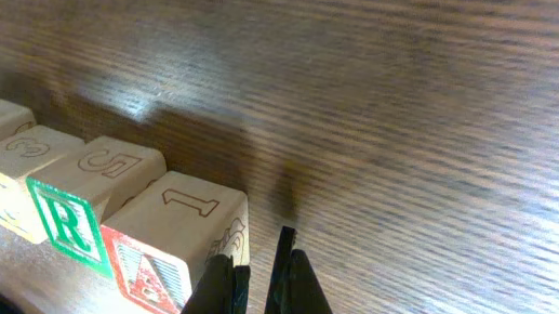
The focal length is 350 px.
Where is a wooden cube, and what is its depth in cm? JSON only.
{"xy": [181, 223], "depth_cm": 9.6}
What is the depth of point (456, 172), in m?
0.074
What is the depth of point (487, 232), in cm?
7.6
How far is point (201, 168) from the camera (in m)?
0.111
